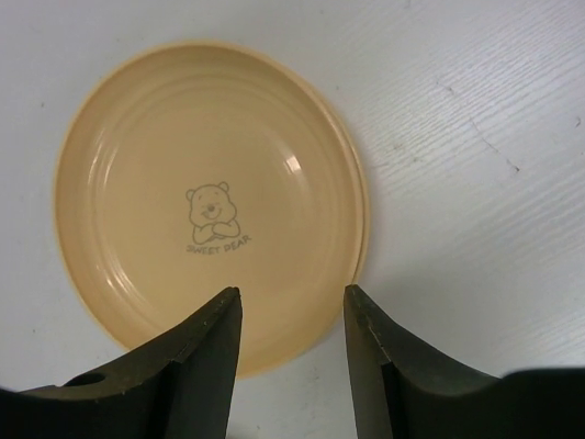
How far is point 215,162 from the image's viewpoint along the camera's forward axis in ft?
0.917

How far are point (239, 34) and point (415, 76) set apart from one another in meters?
0.116

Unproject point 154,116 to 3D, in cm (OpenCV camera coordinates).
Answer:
(-8.9, -6.6, 28.4)

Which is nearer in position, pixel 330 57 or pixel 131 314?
pixel 330 57

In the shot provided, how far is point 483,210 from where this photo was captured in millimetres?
239

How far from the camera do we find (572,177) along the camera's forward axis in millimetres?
223

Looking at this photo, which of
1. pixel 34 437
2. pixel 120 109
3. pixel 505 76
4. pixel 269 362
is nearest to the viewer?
pixel 34 437

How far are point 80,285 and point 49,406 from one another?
26.9 centimetres

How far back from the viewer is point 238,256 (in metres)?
0.278

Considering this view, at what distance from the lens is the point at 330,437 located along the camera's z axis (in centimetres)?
27.8

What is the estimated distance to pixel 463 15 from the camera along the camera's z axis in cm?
23.8

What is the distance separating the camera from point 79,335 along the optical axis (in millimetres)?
346

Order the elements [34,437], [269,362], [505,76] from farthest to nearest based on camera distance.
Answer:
[269,362]
[505,76]
[34,437]

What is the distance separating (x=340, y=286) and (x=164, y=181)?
13.8cm

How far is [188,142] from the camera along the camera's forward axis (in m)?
0.284

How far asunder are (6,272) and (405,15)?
36.6 cm

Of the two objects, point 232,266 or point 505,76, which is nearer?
point 505,76

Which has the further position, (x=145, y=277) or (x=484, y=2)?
(x=145, y=277)

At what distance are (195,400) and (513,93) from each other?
0.226 m

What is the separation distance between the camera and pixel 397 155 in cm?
25.3

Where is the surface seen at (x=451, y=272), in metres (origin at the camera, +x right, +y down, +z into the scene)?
(0.092, 0.031, 0.246)

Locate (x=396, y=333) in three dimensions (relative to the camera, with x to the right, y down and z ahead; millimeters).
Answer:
(24, 26, 99)

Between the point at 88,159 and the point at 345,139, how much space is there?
0.168 metres
